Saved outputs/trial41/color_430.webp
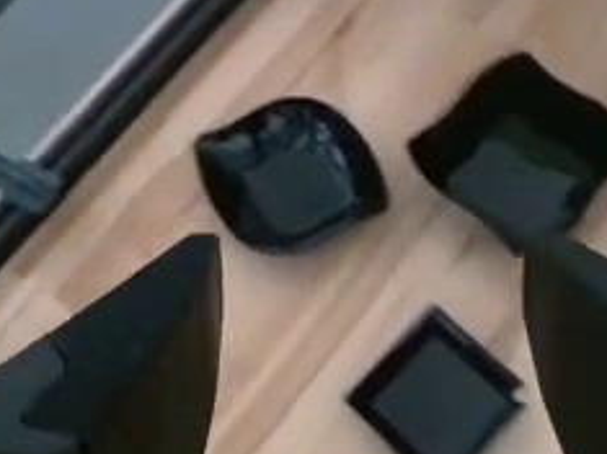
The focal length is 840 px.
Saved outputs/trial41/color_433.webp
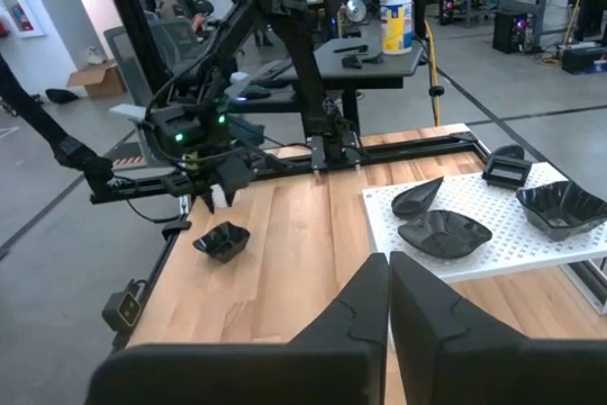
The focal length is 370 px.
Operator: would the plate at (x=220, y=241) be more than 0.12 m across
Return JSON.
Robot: {"estimate": false}
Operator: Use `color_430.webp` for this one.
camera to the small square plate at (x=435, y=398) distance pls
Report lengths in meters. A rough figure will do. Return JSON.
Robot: {"estimate_m": 0.38}
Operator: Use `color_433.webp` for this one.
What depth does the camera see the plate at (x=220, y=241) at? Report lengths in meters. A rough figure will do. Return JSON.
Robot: {"estimate_m": 0.69}
